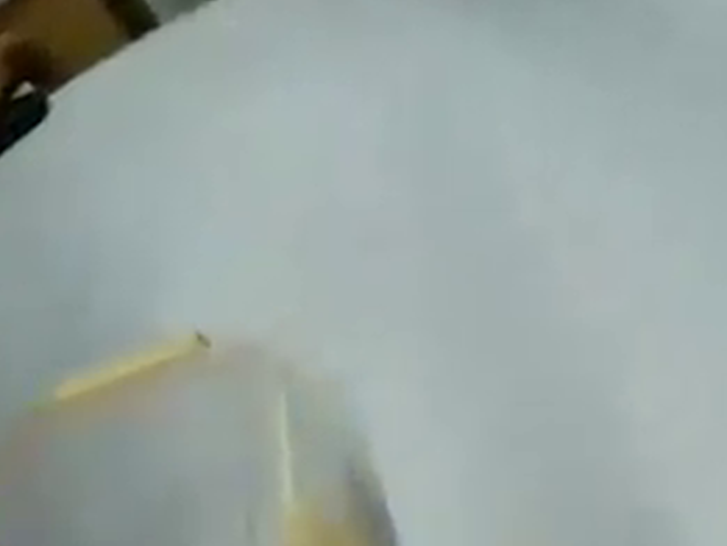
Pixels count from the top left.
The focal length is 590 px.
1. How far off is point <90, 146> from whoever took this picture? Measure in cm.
Estimated at 42.0 centimetres.
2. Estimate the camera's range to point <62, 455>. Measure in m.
0.240 metres.
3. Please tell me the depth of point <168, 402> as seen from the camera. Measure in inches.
Its depth is about 9.5 inches.
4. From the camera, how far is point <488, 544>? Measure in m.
0.169 metres.
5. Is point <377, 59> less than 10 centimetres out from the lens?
no
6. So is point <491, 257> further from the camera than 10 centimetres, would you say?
yes
